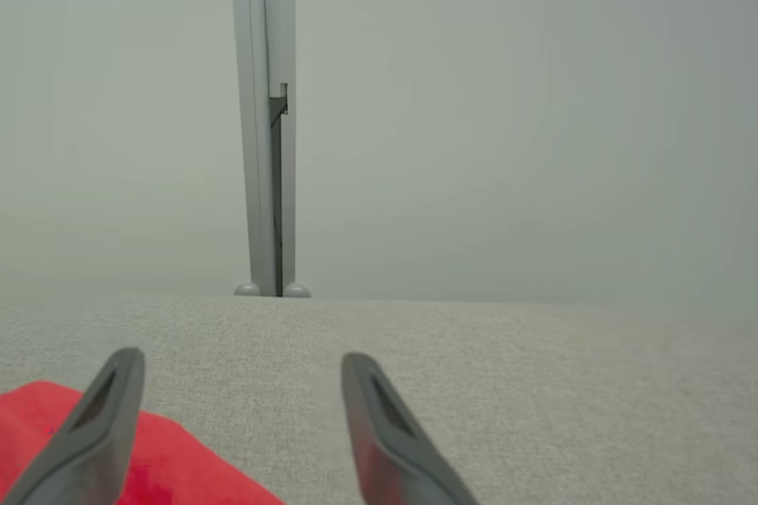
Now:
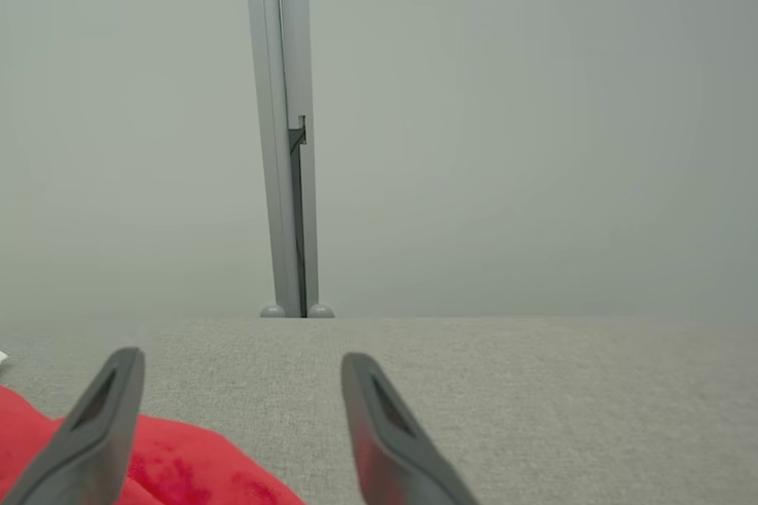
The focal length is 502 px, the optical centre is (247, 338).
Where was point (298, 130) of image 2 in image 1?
[280, 99]
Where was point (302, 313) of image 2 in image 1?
[277, 292]
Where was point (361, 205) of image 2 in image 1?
[342, 181]
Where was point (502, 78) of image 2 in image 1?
[493, 53]
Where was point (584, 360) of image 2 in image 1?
[566, 351]
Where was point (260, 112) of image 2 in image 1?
[240, 77]
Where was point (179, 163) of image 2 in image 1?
[153, 128]
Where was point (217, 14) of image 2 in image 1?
out of view
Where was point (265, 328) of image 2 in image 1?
[236, 307]
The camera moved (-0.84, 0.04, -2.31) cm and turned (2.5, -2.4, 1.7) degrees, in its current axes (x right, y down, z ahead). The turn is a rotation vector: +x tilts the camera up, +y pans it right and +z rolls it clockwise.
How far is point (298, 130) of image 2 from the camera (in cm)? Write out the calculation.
Same point in image 1: (280, 99)
Lens distortion: small
With the camera's turn undone = (280, 99) rotated by (-2.5, 2.4, -1.7) degrees = (294, 123)
Disparity in y = 123 - 130 = -7 px, too small to triangulate
Depth ~ 62.7 cm
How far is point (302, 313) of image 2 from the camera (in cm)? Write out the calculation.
Same point in image 1: (277, 292)
Lens distortion: small
With the camera's turn undone = (277, 292) rotated by (-2.5, 2.4, -1.7) degrees = (297, 313)
Disparity in x = 297 - 302 = -5 px, too small to triangulate
Depth ~ 75.7 cm
